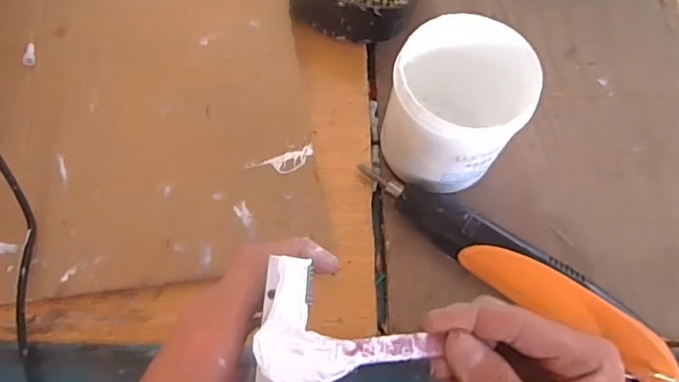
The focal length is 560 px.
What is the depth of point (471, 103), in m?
0.361
